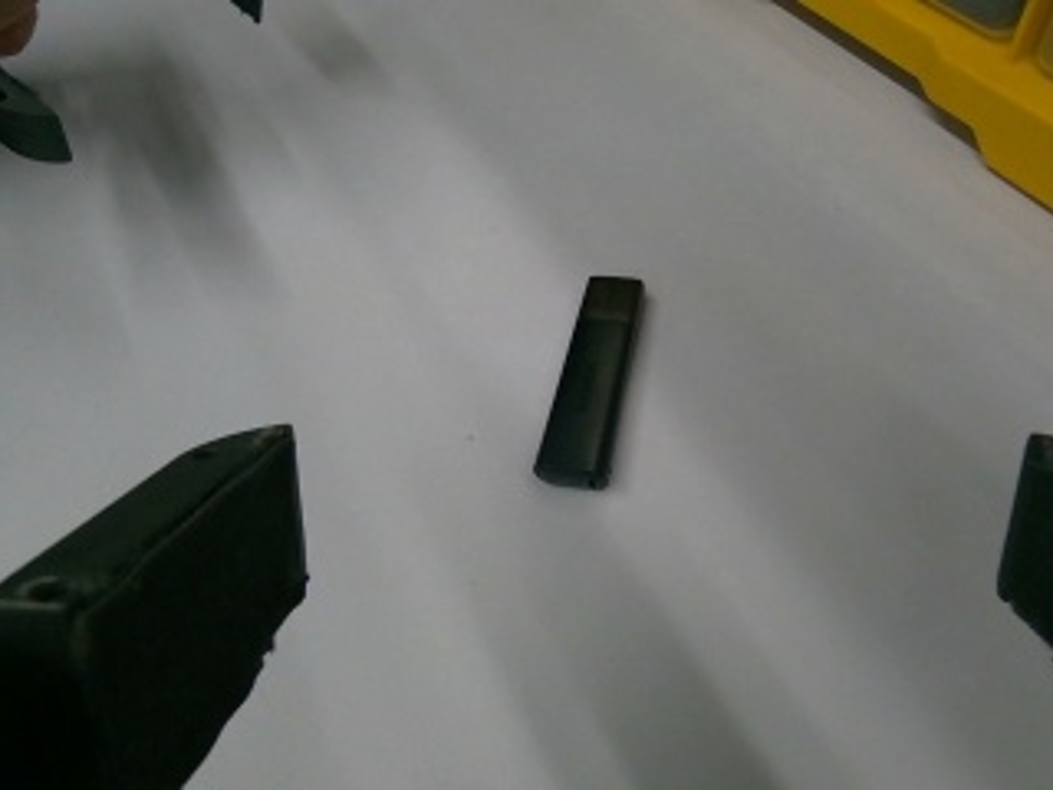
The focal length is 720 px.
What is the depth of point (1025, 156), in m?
0.199
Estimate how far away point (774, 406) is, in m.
0.183
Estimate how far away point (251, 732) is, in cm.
16.0
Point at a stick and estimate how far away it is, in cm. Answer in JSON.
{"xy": [597, 376], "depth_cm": 18.5}
